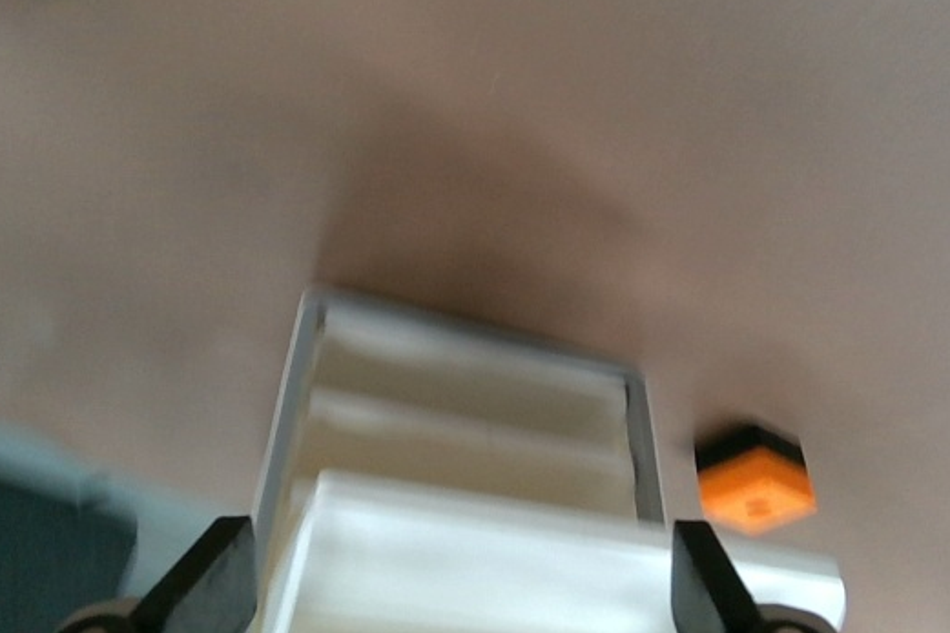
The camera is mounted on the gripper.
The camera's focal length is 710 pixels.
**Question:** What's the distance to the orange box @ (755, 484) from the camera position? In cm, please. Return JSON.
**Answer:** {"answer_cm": 63.2}

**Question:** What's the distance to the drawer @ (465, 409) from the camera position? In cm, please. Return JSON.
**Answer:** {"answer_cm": 55.6}

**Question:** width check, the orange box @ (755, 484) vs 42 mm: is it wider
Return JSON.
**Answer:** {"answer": true}

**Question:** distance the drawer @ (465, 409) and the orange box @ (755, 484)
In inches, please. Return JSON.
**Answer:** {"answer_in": 11.0}

